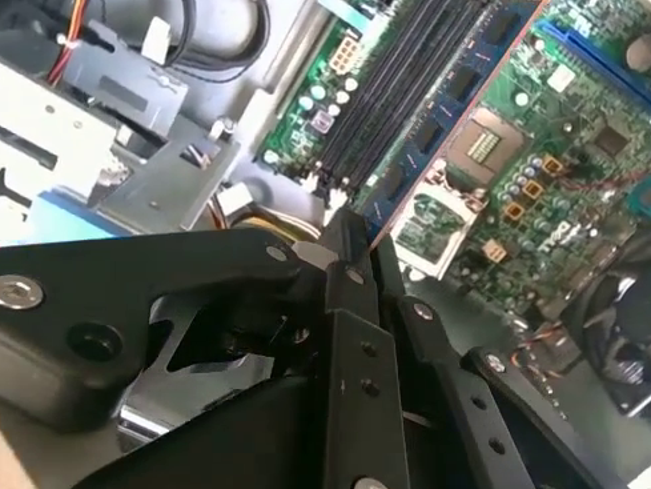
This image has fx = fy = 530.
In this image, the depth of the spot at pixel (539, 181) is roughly 34.7 cm.
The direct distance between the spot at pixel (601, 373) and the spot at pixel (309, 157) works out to 21.4 cm.
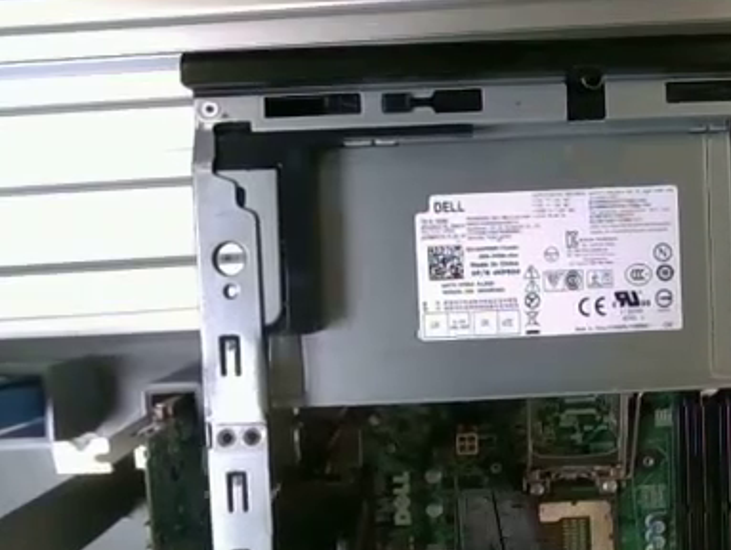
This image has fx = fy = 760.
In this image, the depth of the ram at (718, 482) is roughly 34.5 cm.
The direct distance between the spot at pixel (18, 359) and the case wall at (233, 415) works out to 22.9 cm.
